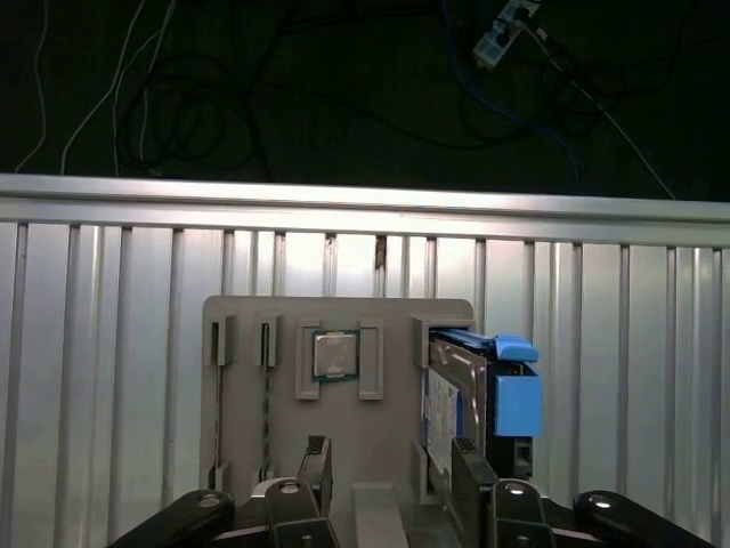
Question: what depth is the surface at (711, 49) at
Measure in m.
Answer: That's 1.223 metres.

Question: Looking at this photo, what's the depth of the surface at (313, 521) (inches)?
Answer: Close to 3.5 inches.

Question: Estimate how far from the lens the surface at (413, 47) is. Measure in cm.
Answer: Roughly 118.5 centimetres from the viewpoint.

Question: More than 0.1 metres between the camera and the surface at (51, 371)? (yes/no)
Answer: yes

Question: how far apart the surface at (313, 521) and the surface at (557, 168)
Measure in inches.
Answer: Looks like 50.0 inches.

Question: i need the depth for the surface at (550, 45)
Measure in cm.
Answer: Close to 120.5 centimetres.

